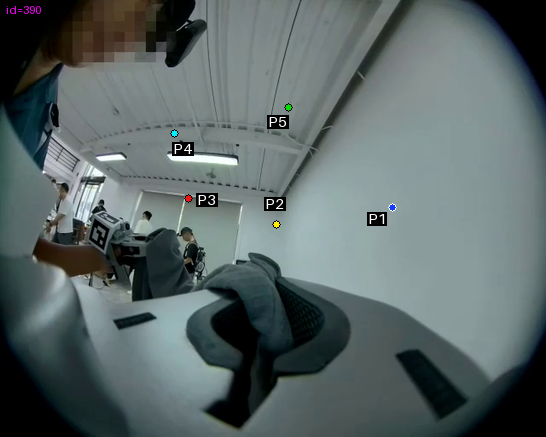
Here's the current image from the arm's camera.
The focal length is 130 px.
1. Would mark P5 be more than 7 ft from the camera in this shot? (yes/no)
No.
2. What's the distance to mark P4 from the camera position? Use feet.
About 4.7 ft.
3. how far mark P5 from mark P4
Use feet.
About 5.5 ft.
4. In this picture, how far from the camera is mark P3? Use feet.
About 10.8 ft.
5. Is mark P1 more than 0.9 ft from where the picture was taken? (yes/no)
Yes.
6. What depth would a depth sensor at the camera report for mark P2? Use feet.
About 10.9 ft.
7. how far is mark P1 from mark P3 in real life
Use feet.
About 13.7 ft.
